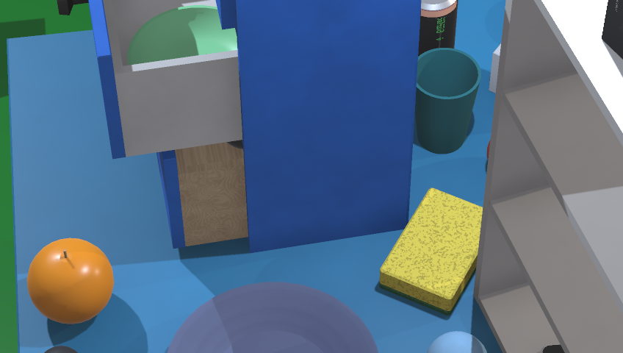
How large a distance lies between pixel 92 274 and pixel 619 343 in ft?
1.569

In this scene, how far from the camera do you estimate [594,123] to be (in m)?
1.371

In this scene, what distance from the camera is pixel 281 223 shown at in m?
1.635

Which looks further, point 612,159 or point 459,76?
point 459,76

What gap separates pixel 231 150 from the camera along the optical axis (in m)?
1.729

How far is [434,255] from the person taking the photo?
63.83 inches

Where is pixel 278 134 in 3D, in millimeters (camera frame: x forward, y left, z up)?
(1536, 29, 37)

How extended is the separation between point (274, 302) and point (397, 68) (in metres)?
0.259

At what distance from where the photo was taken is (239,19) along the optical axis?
141.7cm

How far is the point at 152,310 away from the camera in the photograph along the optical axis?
1.618m

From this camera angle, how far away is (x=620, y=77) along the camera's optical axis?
3.967ft

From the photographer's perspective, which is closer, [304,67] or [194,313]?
[304,67]

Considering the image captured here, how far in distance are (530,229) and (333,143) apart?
19.9 centimetres

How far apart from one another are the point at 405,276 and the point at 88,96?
16.07 inches

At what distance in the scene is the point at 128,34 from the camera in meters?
1.635

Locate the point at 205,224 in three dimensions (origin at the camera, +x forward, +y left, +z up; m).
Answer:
(1.636, 0.100, -0.046)

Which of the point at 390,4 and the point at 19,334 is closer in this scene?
the point at 390,4
